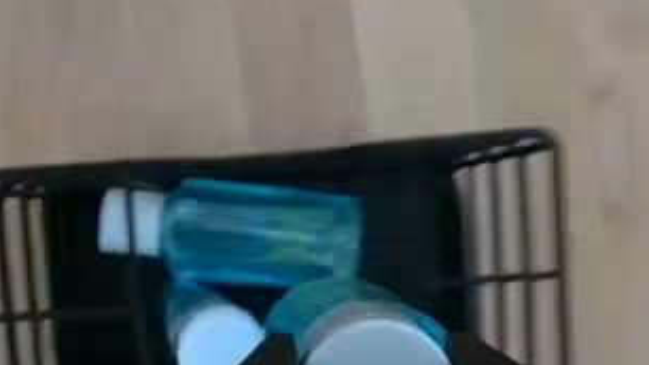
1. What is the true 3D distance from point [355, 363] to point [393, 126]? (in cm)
19.6
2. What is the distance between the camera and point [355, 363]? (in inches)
3.6
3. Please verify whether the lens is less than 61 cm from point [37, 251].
Yes.
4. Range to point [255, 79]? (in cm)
27.4
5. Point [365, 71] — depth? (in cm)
28.0
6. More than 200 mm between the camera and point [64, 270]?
Yes.
